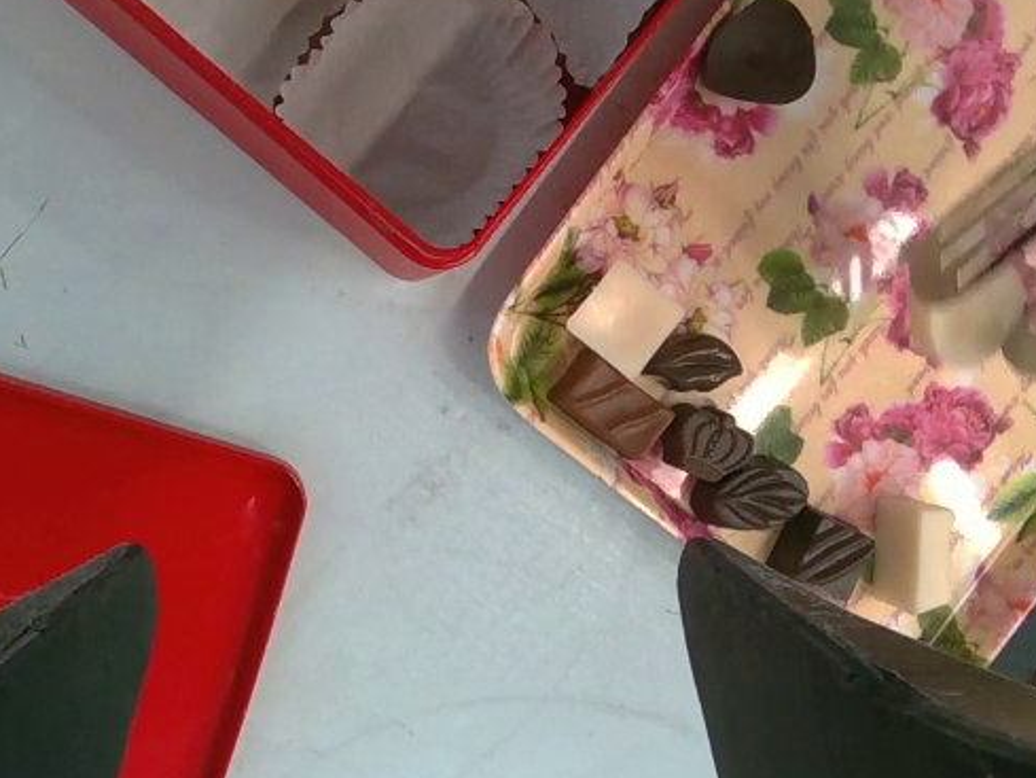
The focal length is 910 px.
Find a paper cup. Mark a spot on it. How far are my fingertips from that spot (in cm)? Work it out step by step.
Where the fingertips would meet: pixel (410, 556), depth ≈ 14.9 cm
Paper cup: pixel (422, 96), depth ≈ 27.6 cm
Ahead = object depth - fingertip depth = 27.6 - 14.9 = 12.7 cm
Right of the fingertips ≈ 0.1 cm
Down from the fingertips ≈ -12.4 cm
Distance = √(ahead² + right² + down²) = √(12.7² + 0.1² + (-12.4)²) = 17.7 cm
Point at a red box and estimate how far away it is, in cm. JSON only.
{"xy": [416, 259], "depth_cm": 23.0}
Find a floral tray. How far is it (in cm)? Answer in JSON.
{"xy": [746, 200], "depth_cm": 29.4}
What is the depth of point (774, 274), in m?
0.30
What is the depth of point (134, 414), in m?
0.28
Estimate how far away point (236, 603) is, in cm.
29.0
